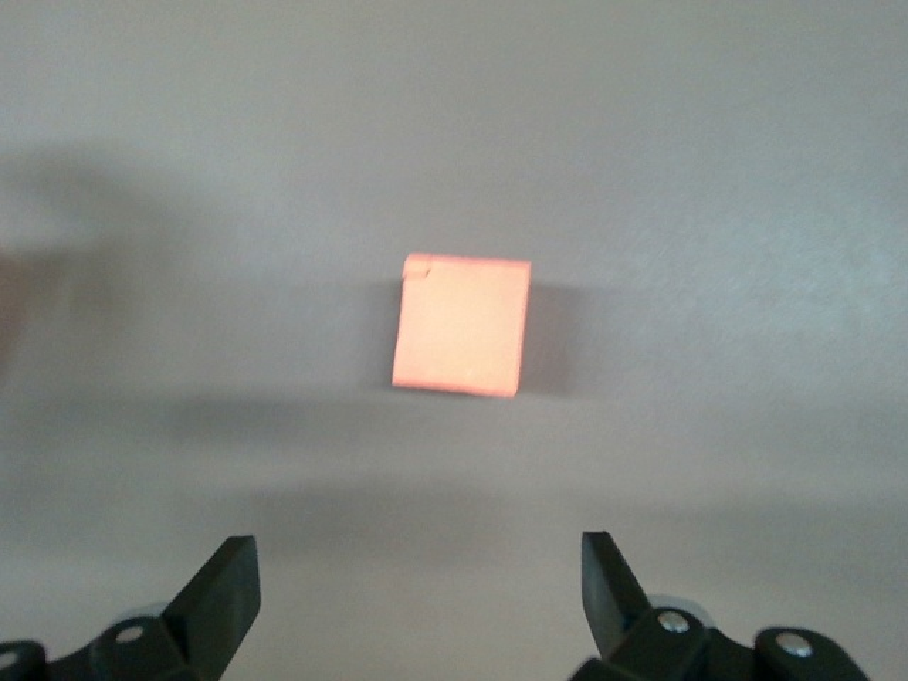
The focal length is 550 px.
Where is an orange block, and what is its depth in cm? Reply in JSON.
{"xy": [464, 304], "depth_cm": 26.2}
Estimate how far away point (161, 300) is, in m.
0.347
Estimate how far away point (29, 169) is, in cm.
36.0
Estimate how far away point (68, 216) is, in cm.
35.6
